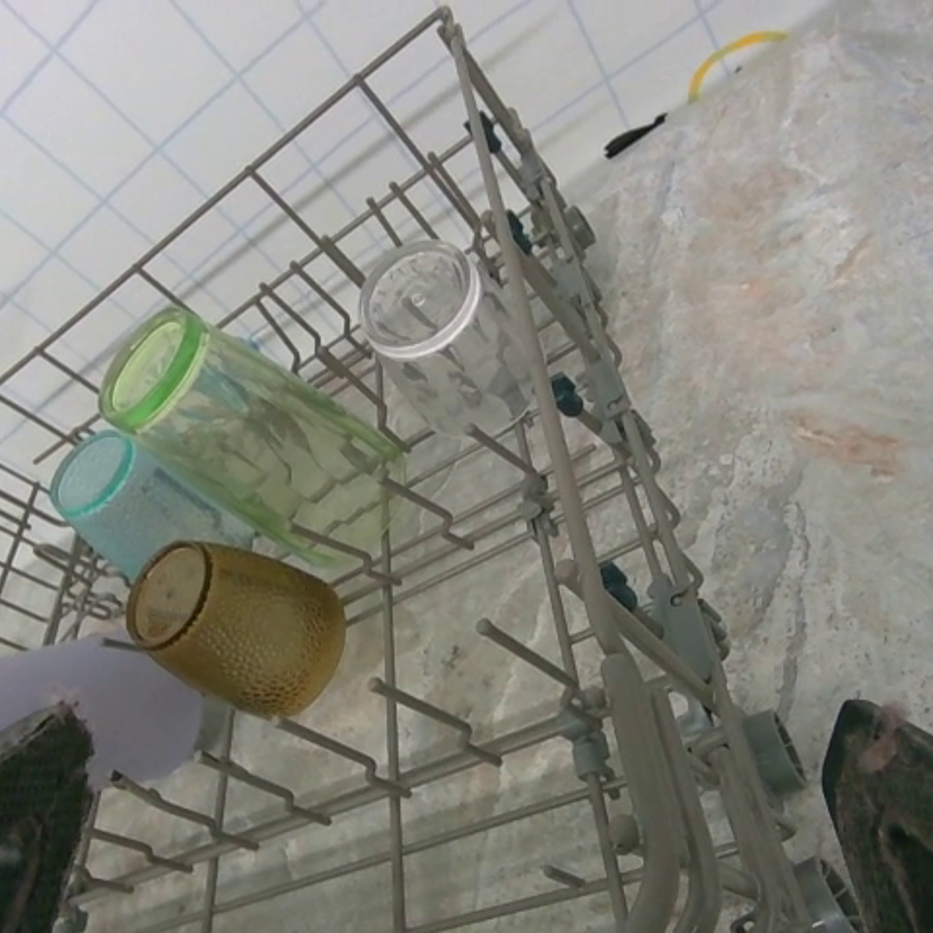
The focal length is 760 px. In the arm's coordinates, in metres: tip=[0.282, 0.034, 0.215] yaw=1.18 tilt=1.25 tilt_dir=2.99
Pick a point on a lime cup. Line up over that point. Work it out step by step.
Lime cup: pixel (245, 440)
Going straight down, the gripper lands at: (639, 842)
Offset right in the picture ~ -0.163 m
Offset up in the picture ~ 0.196 m
Picture right, in the arm's axes = (cos(yaw), sin(yaw)) = (cos(1.18), sin(1.18)) = (0.381, 0.925)
Picture up, in the arm's axes = (-sin(yaw), cos(yaw)) = (-0.925, 0.381)
Move = offset right * picture right + offset up * picture up = -0.163 * (0.381, 0.925) + 0.196 * (-0.925, 0.381) = (-0.243, -0.076) m
New position = tip + move = (0.282, 0.034) + (-0.243, -0.076) = (0.039, -0.042) m
Length of the move = sqrt((-0.243)**2 + (-0.076)**2) = 0.255 m
Lined up before moving (within 0.02 m)? 0.255 >= 0.02, so no
